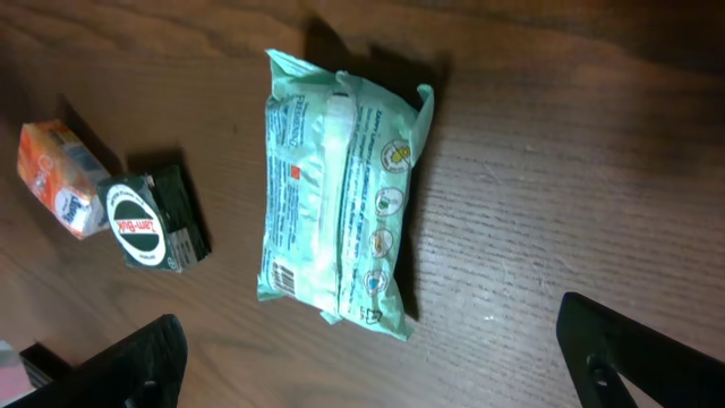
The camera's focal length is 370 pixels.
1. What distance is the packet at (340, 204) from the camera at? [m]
~0.143 m.
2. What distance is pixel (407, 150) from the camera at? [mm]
~129 mm.
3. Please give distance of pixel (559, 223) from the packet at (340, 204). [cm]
~8.2 cm.
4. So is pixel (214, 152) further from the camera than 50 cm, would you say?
No.
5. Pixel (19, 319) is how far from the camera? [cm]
~49.8 cm.
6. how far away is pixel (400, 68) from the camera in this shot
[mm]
~145 mm.
